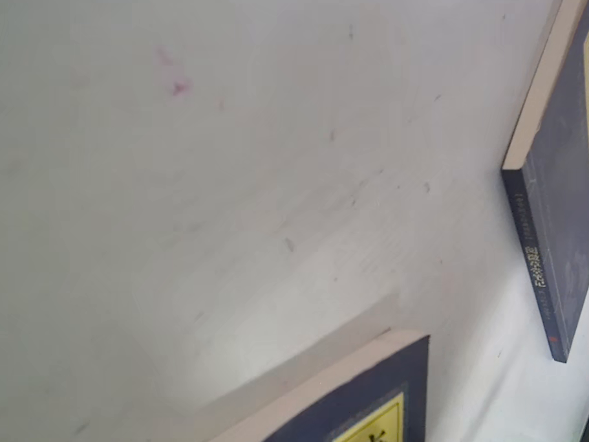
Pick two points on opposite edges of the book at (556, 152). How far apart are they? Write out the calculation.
Real size ≈ 19.4 cm
Edge pixels: (554, 19), (561, 362)
Size in pixels = sqrt((561 - 554)^2 + (362 - 19)^2) = 343 px
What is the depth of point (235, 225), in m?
0.089
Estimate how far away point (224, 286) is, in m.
0.089
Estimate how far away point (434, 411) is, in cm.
17.2
